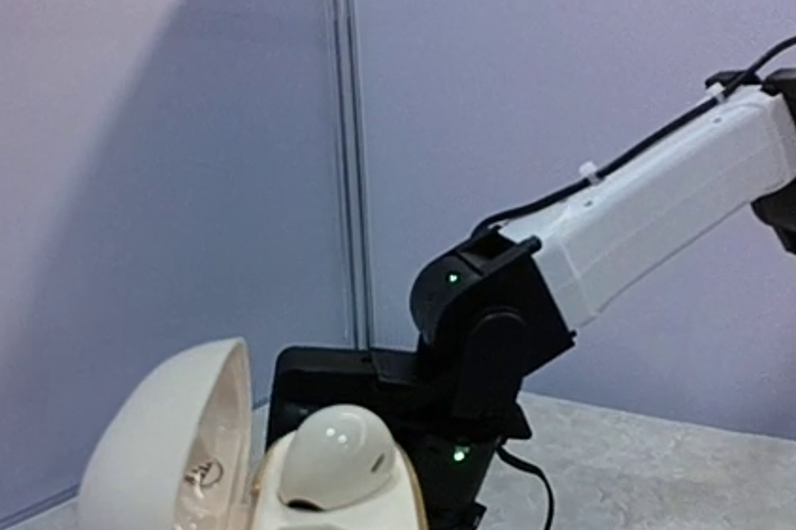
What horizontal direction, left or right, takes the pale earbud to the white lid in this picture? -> left
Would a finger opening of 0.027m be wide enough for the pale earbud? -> yep
